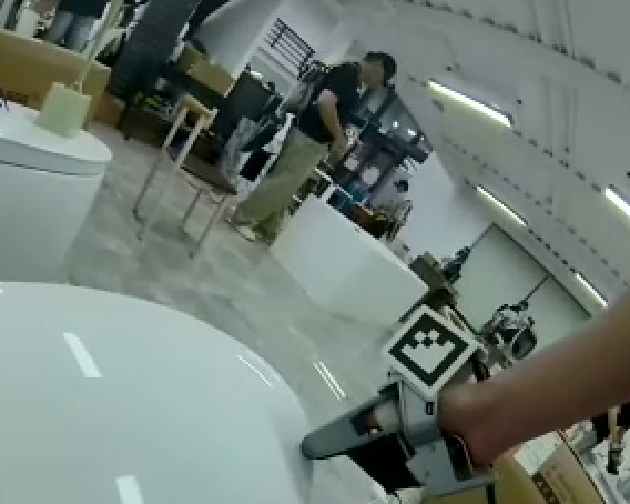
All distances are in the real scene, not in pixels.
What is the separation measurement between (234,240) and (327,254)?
27.37 inches

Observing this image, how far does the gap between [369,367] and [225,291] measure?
1.145m

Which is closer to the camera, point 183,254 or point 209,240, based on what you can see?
point 183,254

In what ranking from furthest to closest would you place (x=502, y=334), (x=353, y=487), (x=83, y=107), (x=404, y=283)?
(x=502, y=334), (x=404, y=283), (x=353, y=487), (x=83, y=107)

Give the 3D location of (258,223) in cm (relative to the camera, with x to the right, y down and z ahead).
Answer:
(-47.6, -25.7, 296.9)

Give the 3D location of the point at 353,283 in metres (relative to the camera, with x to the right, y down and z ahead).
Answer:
(0.286, 0.221, 2.560)

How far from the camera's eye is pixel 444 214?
229.81 inches

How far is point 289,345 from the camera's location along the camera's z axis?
167.9 cm

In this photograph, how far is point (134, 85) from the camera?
11.831ft

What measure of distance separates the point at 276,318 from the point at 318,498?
105.9cm

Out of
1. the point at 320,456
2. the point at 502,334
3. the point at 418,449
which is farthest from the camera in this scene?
the point at 502,334

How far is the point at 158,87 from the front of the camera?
12.395ft

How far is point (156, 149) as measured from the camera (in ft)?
11.874

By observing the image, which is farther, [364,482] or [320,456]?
[364,482]

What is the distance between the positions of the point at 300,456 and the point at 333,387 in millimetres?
1387

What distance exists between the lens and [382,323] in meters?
3.298

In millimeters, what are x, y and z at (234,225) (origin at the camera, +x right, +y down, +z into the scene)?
(-663, -240, 2852)

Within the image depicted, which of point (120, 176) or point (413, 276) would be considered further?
point (413, 276)

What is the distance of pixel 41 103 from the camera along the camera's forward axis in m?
1.018

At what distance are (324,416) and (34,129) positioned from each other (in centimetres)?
142.0

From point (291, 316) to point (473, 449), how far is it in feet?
5.864

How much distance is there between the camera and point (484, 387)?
0.277 m

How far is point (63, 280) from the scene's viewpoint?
94.3 cm
